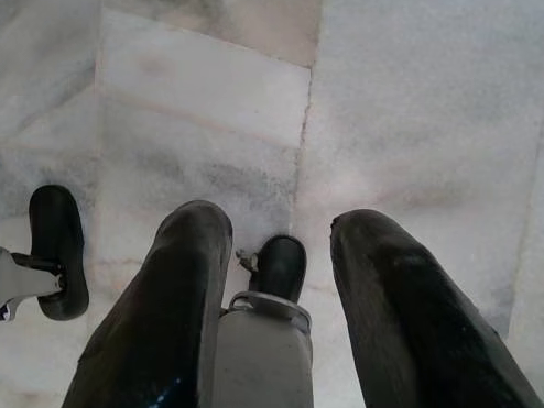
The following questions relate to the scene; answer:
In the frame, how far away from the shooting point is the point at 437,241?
0.631 meters

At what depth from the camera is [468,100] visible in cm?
62.2

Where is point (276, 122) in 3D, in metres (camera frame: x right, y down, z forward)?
(0.007, -0.115, 0.628)

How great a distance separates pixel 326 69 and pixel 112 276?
430 millimetres

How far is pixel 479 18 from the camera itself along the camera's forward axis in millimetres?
623

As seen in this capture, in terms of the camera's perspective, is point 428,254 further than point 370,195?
No

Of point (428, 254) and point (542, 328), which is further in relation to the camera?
point (542, 328)

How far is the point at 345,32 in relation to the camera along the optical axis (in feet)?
2.039

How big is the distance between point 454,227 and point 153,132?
17.62 inches

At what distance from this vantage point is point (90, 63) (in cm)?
63.2

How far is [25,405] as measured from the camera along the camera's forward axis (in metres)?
0.664

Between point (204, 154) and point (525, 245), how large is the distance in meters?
0.473

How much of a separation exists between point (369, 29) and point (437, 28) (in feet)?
0.312

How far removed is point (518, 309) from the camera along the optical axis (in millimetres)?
642

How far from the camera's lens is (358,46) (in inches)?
24.48

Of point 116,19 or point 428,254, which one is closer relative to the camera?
point 428,254

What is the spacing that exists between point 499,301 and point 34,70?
29.39 inches

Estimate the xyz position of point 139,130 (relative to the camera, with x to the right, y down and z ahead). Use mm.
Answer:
(-192, -107, 635)

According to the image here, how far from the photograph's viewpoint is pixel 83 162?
2.104 feet

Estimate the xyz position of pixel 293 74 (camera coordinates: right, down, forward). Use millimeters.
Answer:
(30, -183, 624)

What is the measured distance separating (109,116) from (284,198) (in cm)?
28.0
